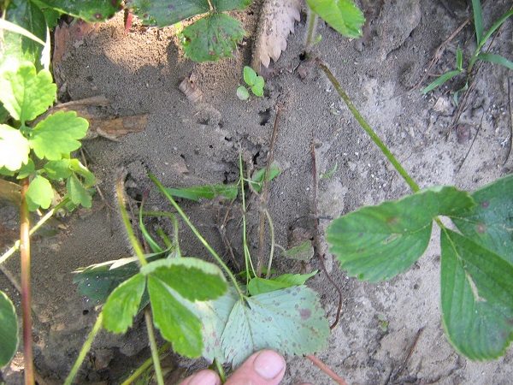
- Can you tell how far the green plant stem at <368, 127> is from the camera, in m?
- 0.350 meters
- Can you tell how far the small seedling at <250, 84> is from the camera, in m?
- 0.360 meters
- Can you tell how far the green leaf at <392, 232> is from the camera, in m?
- 0.298 meters
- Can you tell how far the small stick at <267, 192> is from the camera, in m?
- 0.369 meters
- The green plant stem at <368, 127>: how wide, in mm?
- 3 millimeters
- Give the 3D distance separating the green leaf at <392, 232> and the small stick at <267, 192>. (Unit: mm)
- 88 millimeters
